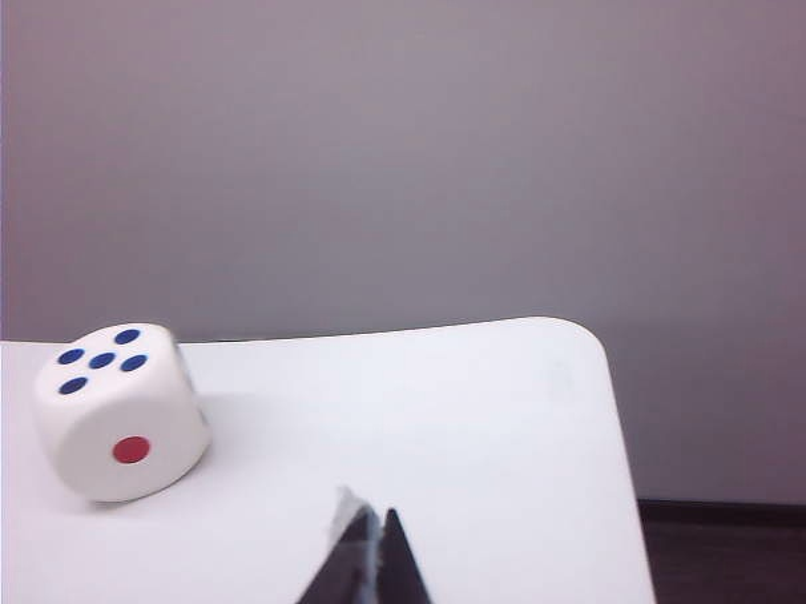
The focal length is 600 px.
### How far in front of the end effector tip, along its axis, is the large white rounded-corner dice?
~7.6 inches

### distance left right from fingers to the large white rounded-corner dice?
Left by 6.8 inches

